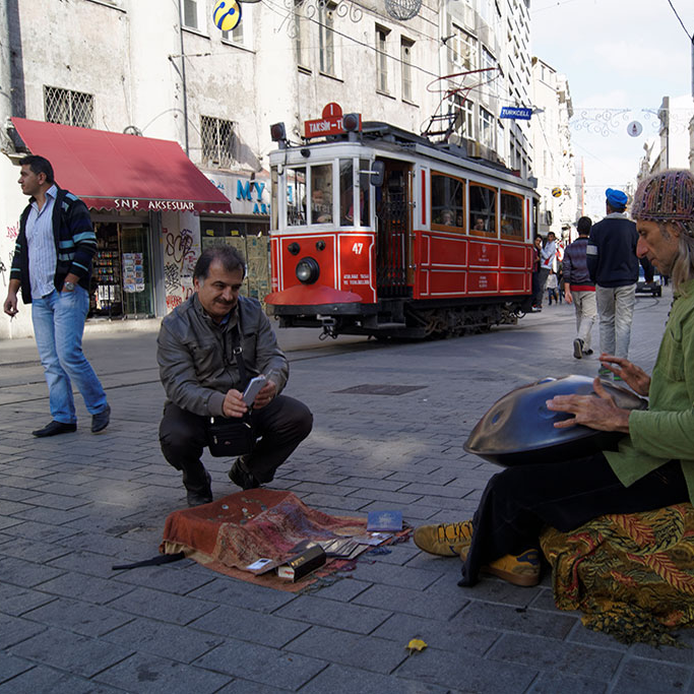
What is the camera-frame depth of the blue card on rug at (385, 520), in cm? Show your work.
Opposite edges: (367, 521), (403, 521)
Actual span parallel to the image plane ≈ 17.2 cm
Span in the image = 403 − 367 = 36 px
Focal length ≈ 790 px
Distance from the camera = focal length × actual span ÷ span in the image = 790 × 17.2 ÷ 36 = 377.4 cm
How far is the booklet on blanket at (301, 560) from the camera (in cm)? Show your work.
Opposite edges: (279, 578), (324, 549)
Actual span parallel to the image plane ≈ 21.3 cm
Span in the image = √((324 − 279)² + (578 − 549)²) = 54 px
Distance from the camera = focal length × actual span ÷ span in the image = 790 × 21.3 ÷ 54 = 311.6 cm
